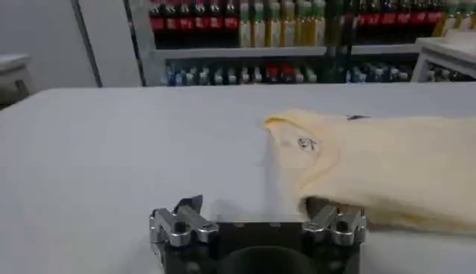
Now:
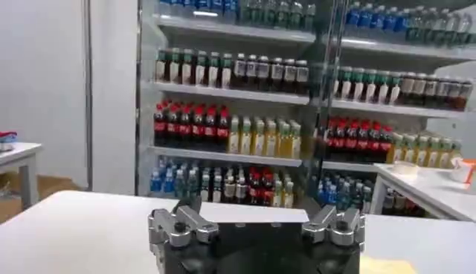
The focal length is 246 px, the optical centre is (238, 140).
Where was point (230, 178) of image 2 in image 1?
[246, 77]
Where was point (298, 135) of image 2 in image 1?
[322, 15]
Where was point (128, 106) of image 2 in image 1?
[121, 10]
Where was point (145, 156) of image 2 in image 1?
[149, 62]
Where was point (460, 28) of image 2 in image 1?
out of view
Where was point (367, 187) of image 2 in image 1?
[404, 72]
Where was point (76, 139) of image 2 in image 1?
[78, 58]
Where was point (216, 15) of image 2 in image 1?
out of view
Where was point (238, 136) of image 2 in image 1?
[250, 25]
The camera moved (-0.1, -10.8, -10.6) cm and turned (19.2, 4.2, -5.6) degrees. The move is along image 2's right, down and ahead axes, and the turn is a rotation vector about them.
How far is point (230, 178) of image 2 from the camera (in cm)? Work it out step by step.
In image 1: (246, 77)
Lens distortion: small
With the camera's turn undone = (246, 77) rotated by (-19.2, -4.2, 5.6) degrees = (230, 161)
Shift in y = 161 - 178 = -17 px
Pixels from centre = 161 - 140 = 21 px
Depth = (focal length · move down - pixels from centre · move ahead) / shift = (246 · (-10.8) - 21 · (-10.6)) / (-17) = (-2656.8 - (-222.6)) / (-17) = -2434.2 / (-17) = 143.2 cm
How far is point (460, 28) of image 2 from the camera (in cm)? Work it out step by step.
In image 1: out of view, so can't triangulate
Depth by eye ≈ 140.9 cm
